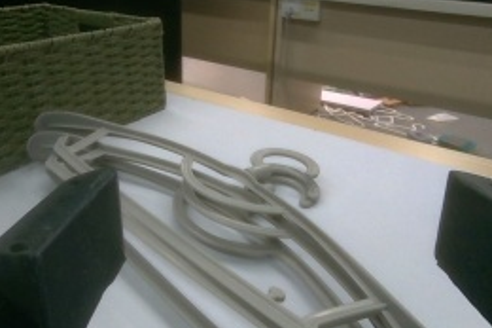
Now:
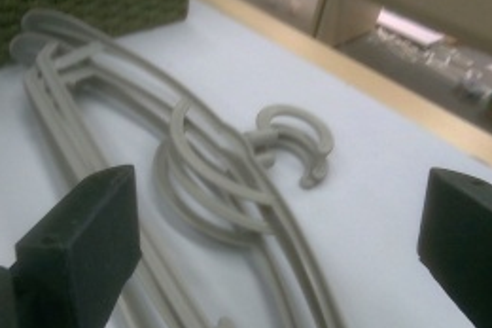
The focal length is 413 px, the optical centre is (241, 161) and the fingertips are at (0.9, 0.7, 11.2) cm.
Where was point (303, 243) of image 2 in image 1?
[319, 233]
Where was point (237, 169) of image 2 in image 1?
[246, 197]
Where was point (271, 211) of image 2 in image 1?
[284, 219]
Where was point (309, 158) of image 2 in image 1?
[302, 185]
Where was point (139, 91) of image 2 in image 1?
[146, 159]
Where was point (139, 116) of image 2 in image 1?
[150, 181]
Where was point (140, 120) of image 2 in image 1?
[154, 186]
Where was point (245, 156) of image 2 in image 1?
[250, 185]
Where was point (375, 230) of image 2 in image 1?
[376, 226]
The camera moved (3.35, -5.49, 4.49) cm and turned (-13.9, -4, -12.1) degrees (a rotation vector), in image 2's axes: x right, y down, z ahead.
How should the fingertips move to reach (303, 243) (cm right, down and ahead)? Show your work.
In image 1: (319, 233)
Lens distortion: small
With the camera's turn undone = (319, 233) rotated by (13.9, 4, 12.1) degrees = (341, 151)
Parallax in y = 151 - 243 = -92 px
Pixels from centre = 151 - 161 = -10 px
Depth = (focal length × move down - pixels from centre × move ahead) / parallax = (413 × (-5.49) - (-10) × 4.49) / (-92) = (-2267.37 - (-44.9)) / (-92) = -2222.47 / (-92) = 24.2 cm
Right of the camera = (x - centre x) × depth / focal length = (303 - 241) × 24.2 / 413 = 3.6 cm
Down from the camera = (y - centre y) × depth / focal length = (243 - 161) × 24.2 / 413 = 4.8 cm
Offset = (right, down, depth) - fingertips = (3.6, 4.8, 24.2) - (0.9, 0.7, 11.2) = (2.7, 4.1, 13.0) cm
If I closed now, would that point be between the fingertips? no
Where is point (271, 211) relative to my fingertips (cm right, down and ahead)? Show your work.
In image 1: (284, 219)
Lens distortion: small
With the camera's turn undone = (284, 219) rotated by (13.9, 4, 12.1) degrees = (310, 130)
Parallax in y = 130 - 211 = -81 px
Pixels from centre = 130 - 161 = -31 px
Depth = (focal length × move down - pixels from centre × move ahead) / parallax = (413 × (-5.49) - (-31) × 4.49) / (-81) = (-2267.37 - (-139.19)) / (-81) = -2128.18 / (-81) = 26.3 cm
Right of the camera = (x - centre x) × depth / focal length = (271 - 241) × 26.3 / 413 = 1.9 cm
Down from the camera = (y - centre y) × depth / focal length = (211 - 161) × 26.3 / 413 = 3.2 cm
Offset = (right, down, depth) - fingertips = (1.9, 3.2, 26.3) - (0.9, 0.7, 11.2) = (1.0, 2.5, 15.1) cm
If I closed now, would that point be between the fingertips? no
